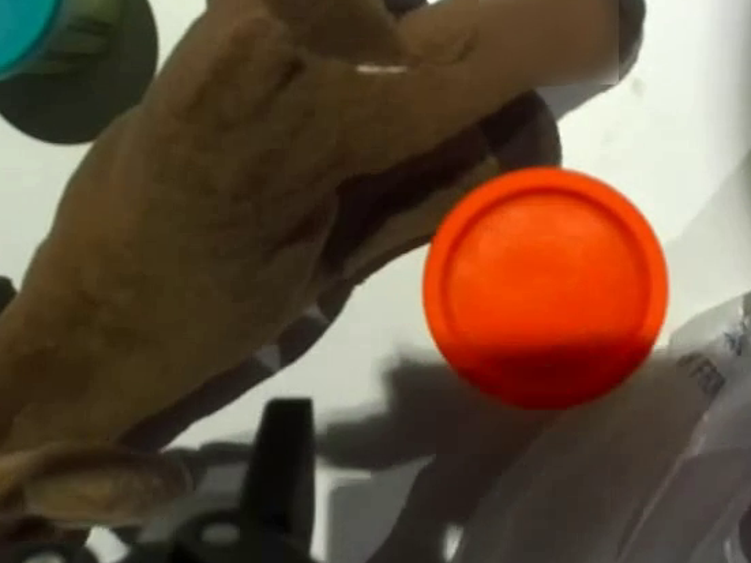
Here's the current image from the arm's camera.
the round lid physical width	51 mm
